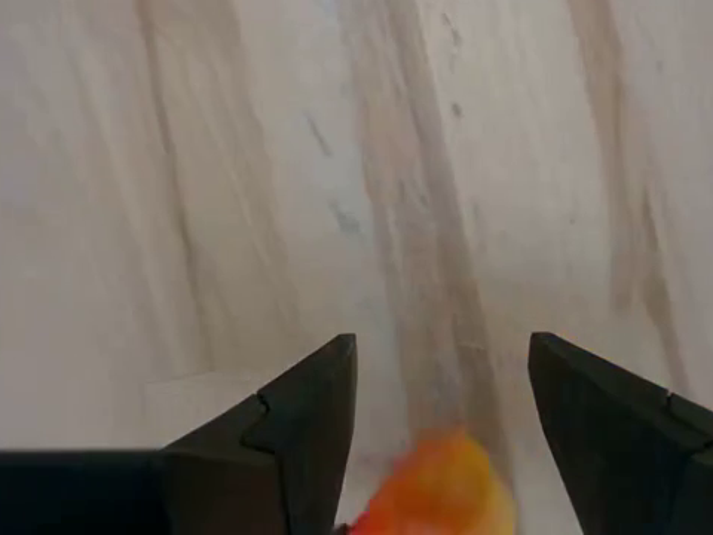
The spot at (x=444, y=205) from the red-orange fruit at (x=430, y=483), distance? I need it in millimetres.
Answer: 67
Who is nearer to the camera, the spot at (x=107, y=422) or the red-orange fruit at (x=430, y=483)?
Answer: red-orange fruit at (x=430, y=483)
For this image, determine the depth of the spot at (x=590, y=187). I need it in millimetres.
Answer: 114
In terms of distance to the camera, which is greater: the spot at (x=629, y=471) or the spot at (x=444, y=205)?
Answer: spot at (x=444, y=205)
